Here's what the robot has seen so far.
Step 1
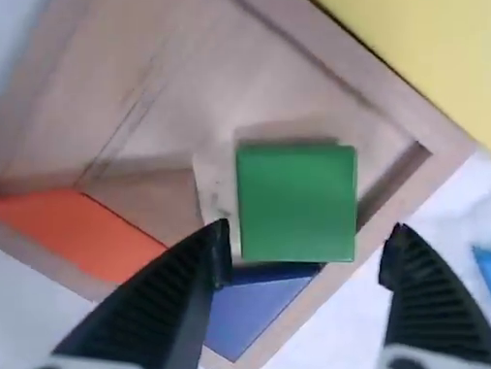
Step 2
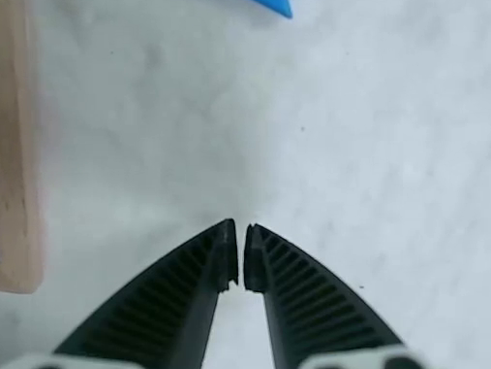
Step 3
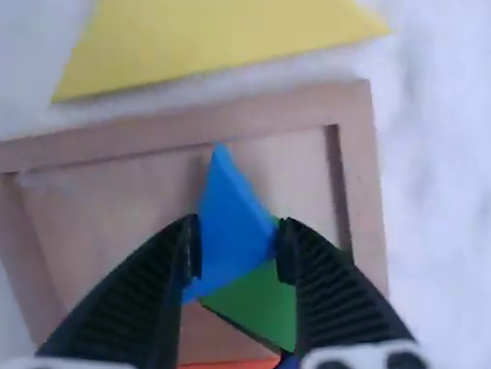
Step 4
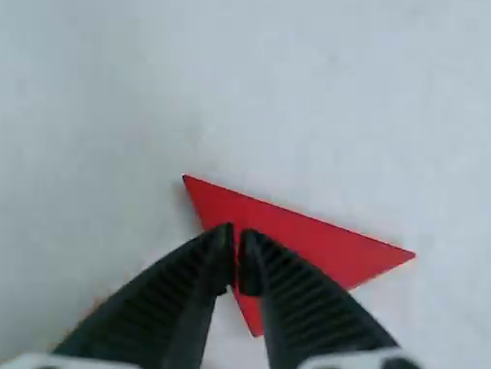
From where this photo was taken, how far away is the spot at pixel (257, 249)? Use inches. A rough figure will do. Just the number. 5
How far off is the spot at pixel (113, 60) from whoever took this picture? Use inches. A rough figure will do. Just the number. 8
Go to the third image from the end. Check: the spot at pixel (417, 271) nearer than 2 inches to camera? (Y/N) N
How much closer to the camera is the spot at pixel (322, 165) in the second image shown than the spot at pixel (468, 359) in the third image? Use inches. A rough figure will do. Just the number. 1
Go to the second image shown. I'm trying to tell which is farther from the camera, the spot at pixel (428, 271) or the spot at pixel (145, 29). spot at pixel (428, 271)
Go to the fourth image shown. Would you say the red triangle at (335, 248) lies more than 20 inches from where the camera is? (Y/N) N
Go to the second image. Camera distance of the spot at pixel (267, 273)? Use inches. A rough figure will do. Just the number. 4
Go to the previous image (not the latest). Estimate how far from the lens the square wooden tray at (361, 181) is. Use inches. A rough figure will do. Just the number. 5
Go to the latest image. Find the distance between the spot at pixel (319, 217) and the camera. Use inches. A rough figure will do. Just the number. 7
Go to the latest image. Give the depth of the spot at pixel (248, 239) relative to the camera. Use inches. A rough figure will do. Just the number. 5
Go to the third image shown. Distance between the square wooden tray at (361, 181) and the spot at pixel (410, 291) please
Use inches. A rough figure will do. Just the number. 2
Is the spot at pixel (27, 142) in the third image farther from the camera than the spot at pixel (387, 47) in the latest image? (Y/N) N
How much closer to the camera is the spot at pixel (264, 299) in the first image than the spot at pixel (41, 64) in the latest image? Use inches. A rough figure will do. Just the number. 2
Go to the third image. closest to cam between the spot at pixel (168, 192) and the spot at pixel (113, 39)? spot at pixel (113, 39)
